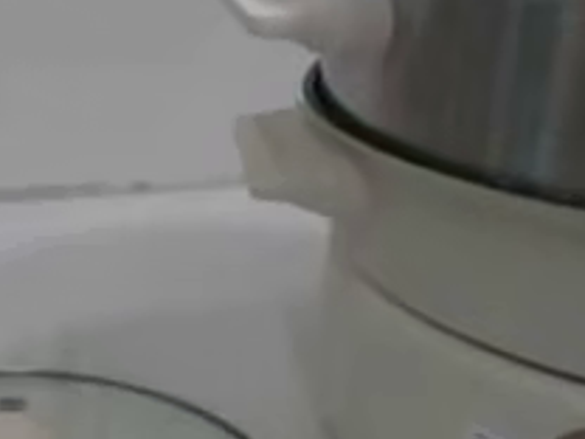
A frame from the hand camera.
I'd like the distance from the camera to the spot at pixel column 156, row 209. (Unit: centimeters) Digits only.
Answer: 65.2
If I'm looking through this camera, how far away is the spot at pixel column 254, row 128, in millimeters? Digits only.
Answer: 391
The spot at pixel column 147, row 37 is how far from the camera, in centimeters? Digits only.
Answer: 64.5
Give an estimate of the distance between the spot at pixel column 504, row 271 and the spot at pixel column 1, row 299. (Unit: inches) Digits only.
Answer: 12.8
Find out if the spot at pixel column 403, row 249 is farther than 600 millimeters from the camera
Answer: No
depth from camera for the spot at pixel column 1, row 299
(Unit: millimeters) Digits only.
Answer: 522
